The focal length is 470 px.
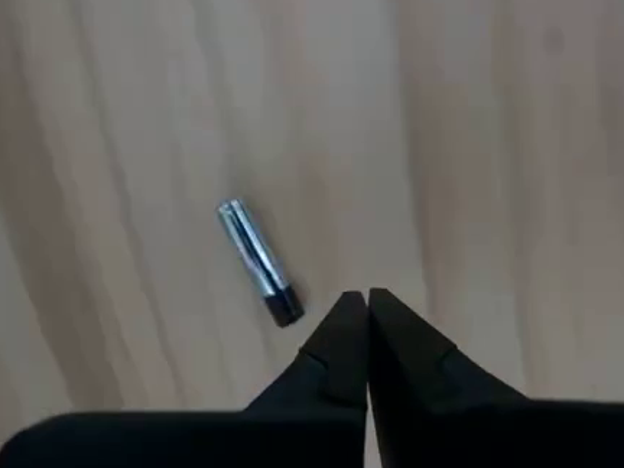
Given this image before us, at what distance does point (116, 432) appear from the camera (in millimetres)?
35

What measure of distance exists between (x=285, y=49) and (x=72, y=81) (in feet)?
0.237

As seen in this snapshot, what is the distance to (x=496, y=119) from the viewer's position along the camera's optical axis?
0.134 m

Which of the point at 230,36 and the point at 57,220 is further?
the point at 57,220

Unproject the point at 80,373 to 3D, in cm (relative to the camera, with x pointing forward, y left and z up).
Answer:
(17.7, 8.8, -5.3)

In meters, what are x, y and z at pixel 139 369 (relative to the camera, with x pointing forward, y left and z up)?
(0.172, 0.064, -0.050)

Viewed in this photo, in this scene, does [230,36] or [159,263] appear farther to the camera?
[159,263]

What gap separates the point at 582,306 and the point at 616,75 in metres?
0.067

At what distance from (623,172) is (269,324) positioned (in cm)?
11.7

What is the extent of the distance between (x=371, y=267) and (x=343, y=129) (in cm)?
4.4

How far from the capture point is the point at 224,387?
168 millimetres

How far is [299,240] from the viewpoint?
152 millimetres

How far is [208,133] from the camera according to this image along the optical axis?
0.149 meters

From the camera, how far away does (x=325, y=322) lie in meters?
0.086

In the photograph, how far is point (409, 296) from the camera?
15.0 cm

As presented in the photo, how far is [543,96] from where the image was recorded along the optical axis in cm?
13.1

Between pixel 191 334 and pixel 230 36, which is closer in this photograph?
pixel 230 36

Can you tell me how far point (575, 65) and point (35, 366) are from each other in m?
0.211

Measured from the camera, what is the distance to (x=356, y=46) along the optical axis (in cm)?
13.6

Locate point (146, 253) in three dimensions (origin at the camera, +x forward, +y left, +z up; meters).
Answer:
(0.162, 0.057, -0.007)

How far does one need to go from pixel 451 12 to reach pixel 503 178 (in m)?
0.049
